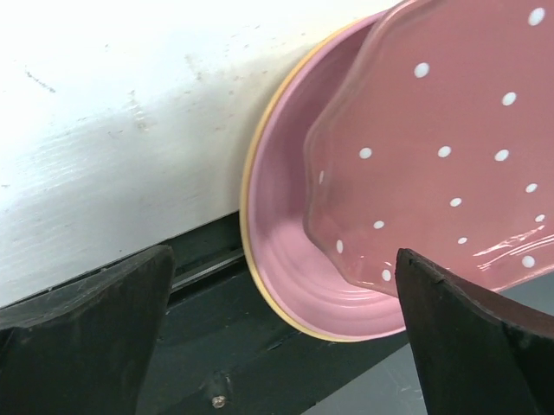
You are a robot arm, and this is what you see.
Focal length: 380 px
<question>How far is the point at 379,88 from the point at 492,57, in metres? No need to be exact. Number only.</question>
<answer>0.05</answer>
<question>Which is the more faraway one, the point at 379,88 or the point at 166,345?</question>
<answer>point at 166,345</answer>
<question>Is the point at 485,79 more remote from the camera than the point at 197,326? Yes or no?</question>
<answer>no</answer>
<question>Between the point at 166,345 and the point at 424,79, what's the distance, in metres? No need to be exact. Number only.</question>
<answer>0.19</answer>
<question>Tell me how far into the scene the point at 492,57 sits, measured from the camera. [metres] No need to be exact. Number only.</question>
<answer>0.15</answer>
